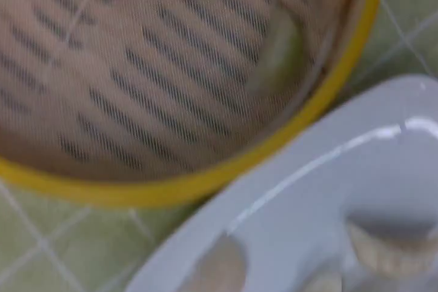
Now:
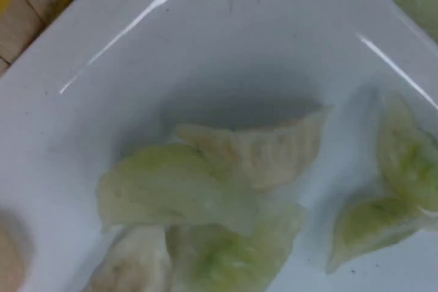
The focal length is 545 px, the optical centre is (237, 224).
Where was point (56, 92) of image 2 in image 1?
[284, 178]
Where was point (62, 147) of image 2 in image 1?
[278, 211]
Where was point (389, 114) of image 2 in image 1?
out of view
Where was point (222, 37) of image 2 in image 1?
[388, 164]
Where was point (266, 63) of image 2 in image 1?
[412, 184]
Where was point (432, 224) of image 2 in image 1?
out of view
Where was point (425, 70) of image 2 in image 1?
out of view
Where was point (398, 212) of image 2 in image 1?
out of view
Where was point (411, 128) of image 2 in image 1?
out of view
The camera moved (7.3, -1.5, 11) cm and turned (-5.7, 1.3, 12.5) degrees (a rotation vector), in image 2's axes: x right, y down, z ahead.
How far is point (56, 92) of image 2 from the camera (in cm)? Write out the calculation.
Same point in image 1: (284, 178)
Lens distortion: small
Corrected for the turn = (284, 178) rotated by (5.7, -1.3, -12.5) degrees = (255, 115)
Disparity in x = 255 - 56 = 199 px
Pixels from centre = 255 - 237 = 18 px
Depth = (focal length · move right - pixels from centre · move ahead) / disparity = (545 · 7.3 - 18 · 11) / 199 = (3978.5 - 198) / 199 = 3780.5 / 199 = 19.0 cm
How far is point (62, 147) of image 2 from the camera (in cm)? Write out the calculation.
Same point in image 1: (278, 211)
Lens distortion: small
Corrected for the turn = (278, 211) rotated by (5.7, -1.3, -12.5) degrees = (256, 150)
Disparity in x = 256 - 62 = 194 px
Pixels from centre = 256 - 237 = 19 px
Depth = (focal length · move right - pixels from centre · move ahead) / disparity = (545 · 7.3 - 19 · 11) / 194 = (3978.5 - 209) / 194 = 3769.5 / 194 = 19.4 cm
